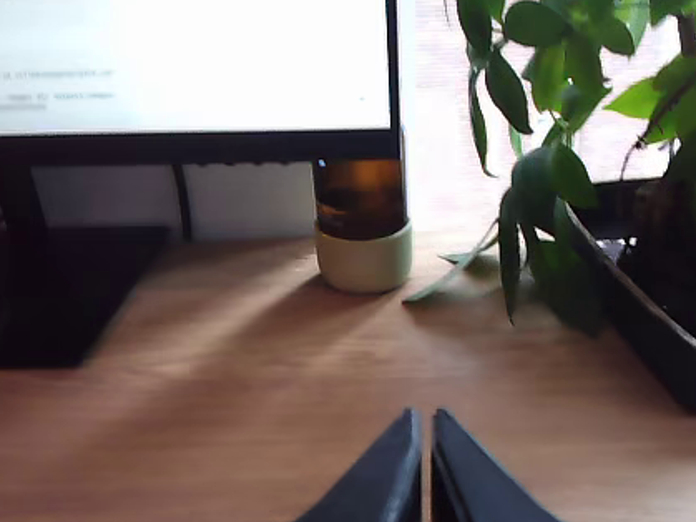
distant one of the surface at (565, 39), the surface at (444, 492) - the surface at (565, 39)
distant one of the surface at (557, 228), the surface at (357, 429) - the surface at (557, 228)
distant one of the surface at (318, 35), the surface at (245, 270) - the surface at (245, 270)
the surface at (565, 168) range from camera - 0.41 metres
3D dist the surface at (557, 228) to the surface at (444, 492) - 0.35 metres
point-to-point distance the surface at (565, 168)–the surface at (565, 39) - 0.07 metres
